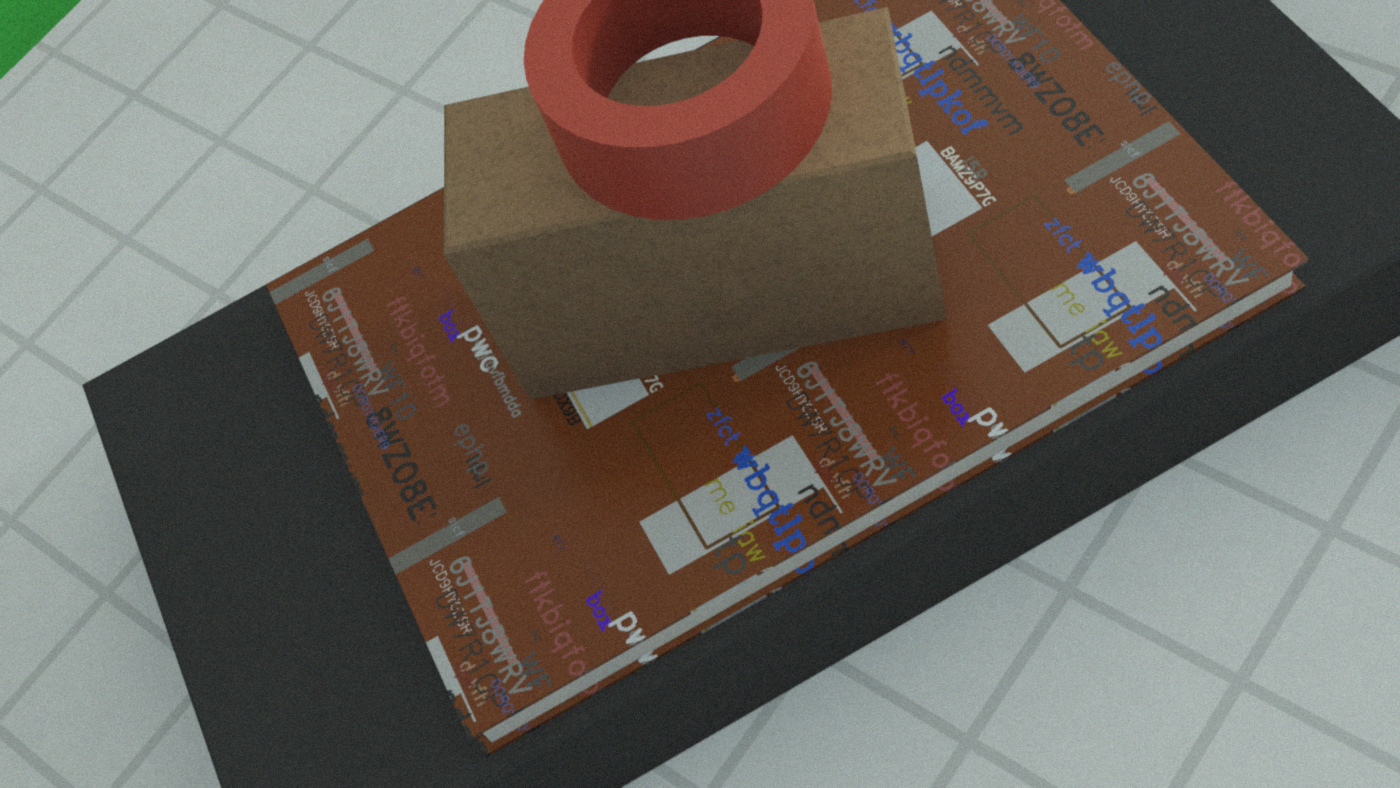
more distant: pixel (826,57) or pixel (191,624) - Pixel (191,624)
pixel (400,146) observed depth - 43.2cm
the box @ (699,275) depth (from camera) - 30.0cm
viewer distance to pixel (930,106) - 34.6cm
